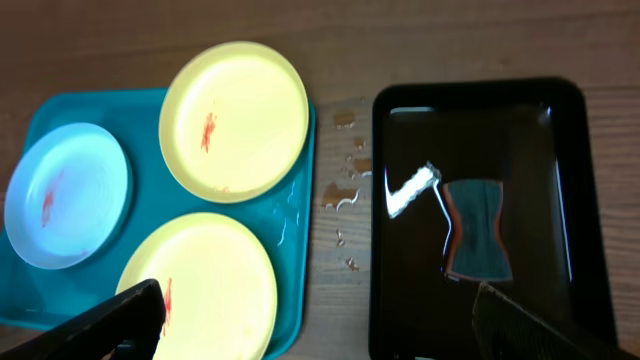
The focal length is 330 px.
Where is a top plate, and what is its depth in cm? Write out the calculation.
Pixel: (234, 115)
Edges: (176, 179), (290, 65)
Apparent span = √((290 - 176)² + (179 - 65)²) = 161 px
Actual span ≈ 18.5 cm
Depth = focal length · actual span / apparent span = 330 · 18.5 / 161 = 37.9 cm
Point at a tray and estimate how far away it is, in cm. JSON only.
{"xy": [47, 295], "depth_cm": 40.5}
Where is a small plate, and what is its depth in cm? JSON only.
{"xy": [70, 185], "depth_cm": 43.0}
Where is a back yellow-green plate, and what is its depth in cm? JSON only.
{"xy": [203, 254], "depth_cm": 36.3}
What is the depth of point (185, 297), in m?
0.35
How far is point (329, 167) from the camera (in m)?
0.36
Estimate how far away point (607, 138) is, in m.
0.31
